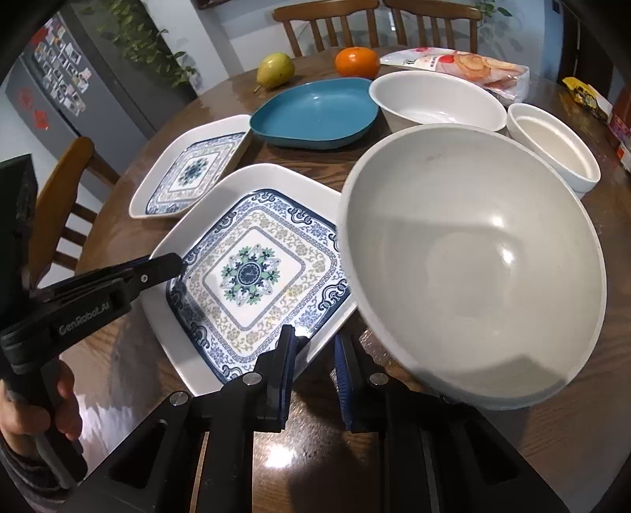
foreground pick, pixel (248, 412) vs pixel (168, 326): Pixel (248, 412)
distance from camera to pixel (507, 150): 94 mm
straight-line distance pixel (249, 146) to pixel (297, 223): 138 mm
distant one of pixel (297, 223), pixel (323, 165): Pixel (323, 165)
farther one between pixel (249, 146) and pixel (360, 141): Pixel (249, 146)
